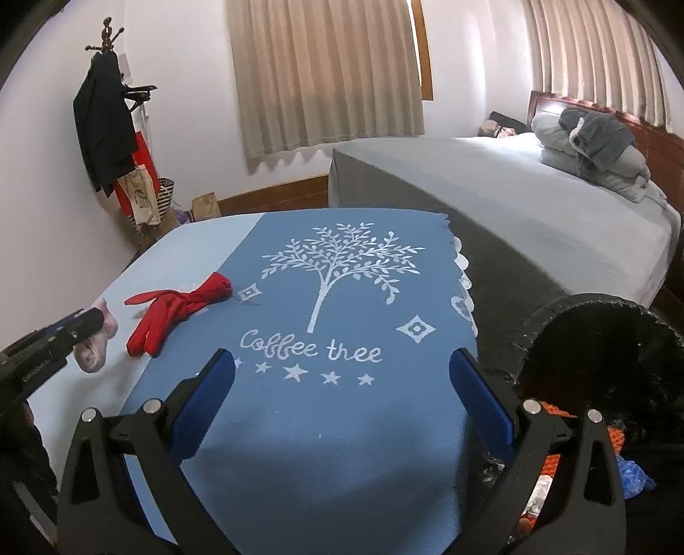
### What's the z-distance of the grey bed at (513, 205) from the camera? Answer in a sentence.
Relative to the camera, the grey bed at (513, 205) sits at a depth of 21.1 inches.

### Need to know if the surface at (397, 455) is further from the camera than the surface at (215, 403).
Yes.

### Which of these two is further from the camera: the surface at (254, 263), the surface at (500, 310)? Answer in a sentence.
Of the two, the surface at (254, 263) and the surface at (500, 310), the farther is the surface at (500, 310).

